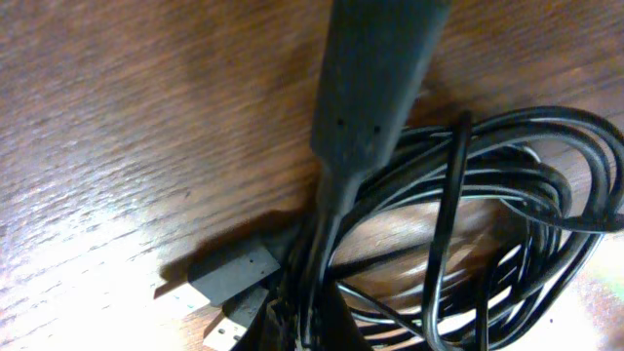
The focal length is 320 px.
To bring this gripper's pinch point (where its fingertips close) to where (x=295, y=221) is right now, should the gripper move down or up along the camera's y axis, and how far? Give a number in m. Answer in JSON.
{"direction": "up", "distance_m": 0.020}

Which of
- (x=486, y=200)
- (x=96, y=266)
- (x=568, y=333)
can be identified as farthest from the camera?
(x=568, y=333)

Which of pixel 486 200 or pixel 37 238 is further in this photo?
pixel 486 200

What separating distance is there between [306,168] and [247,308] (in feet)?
0.18

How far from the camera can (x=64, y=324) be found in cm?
9.6

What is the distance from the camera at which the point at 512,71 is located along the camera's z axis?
83 mm

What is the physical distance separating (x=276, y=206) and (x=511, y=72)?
73mm

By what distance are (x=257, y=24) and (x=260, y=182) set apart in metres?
0.04

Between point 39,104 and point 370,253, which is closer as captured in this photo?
point 39,104

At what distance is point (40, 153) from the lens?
0.07 metres

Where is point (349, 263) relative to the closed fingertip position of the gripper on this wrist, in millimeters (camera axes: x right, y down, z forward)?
(14, -3, 17)

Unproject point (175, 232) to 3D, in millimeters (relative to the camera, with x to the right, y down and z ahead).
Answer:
(-38, 15, 87)

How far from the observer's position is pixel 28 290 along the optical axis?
86mm

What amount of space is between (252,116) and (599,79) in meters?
0.10

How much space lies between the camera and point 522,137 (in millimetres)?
88

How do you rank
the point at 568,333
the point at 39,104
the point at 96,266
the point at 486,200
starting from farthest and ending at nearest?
the point at 568,333 → the point at 486,200 → the point at 96,266 → the point at 39,104

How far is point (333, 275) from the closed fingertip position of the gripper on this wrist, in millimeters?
20

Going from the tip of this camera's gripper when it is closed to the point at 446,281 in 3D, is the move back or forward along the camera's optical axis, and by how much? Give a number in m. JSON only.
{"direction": "forward", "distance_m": 0.038}

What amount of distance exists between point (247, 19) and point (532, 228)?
0.12m

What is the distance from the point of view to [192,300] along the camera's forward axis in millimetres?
102

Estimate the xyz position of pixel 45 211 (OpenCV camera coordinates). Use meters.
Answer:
(-0.063, 0.008, 0.074)

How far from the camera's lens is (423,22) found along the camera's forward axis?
5.4 centimetres

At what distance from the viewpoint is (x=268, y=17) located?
6.3cm

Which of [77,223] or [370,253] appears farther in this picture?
[370,253]

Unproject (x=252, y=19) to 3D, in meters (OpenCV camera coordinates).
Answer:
(-0.012, -0.031, 0.062)

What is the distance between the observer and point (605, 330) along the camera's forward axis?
224 mm

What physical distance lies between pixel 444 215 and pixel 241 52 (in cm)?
6.3
